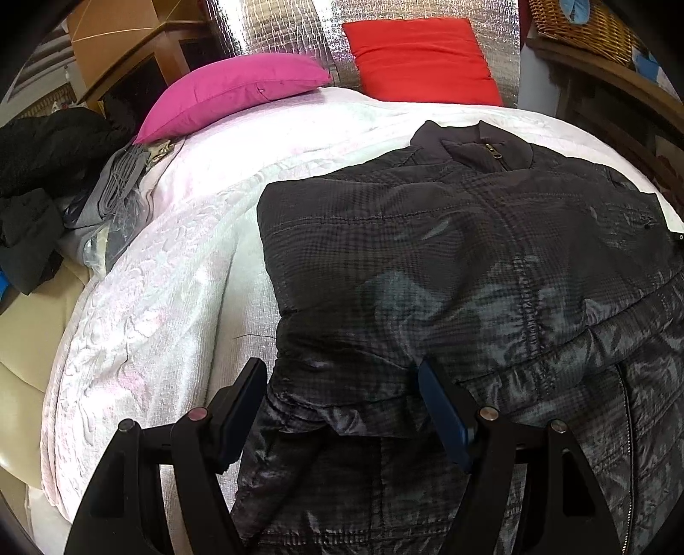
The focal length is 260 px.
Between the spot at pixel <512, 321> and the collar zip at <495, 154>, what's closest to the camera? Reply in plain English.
Out of the spot at pixel <512, 321> and the collar zip at <495, 154>, closest to the camera is the spot at pixel <512, 321>.
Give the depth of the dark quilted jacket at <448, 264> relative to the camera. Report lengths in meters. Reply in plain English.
From where the picture was taken, the dark quilted jacket at <448, 264> is about 0.127 metres away.
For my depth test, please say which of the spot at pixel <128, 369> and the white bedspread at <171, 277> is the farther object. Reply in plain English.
Of the pair the spot at pixel <128, 369> and the white bedspread at <171, 277>, the one farther out is the white bedspread at <171, 277>.
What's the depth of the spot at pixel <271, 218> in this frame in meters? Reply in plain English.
The distance from the camera to the spot at pixel <271, 218> comes out to 0.181 metres.
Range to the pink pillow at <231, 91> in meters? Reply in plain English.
The z-distance from the camera to the pink pillow at <231, 91> is 0.329 metres.
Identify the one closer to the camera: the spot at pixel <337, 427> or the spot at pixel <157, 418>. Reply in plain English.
Between the spot at pixel <157, 418> and the spot at pixel <337, 427>, the nearer to the camera turns out to be the spot at pixel <337, 427>.
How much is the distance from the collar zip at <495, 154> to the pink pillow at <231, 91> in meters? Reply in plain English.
Going straight from the collar zip at <495, 154> to the pink pillow at <231, 91> covers 0.431 metres.
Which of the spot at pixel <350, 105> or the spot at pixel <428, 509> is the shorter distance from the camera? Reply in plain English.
In the comparison between the spot at pixel <350, 105> and the spot at pixel <428, 509>, the closer to the camera is the spot at pixel <428, 509>.
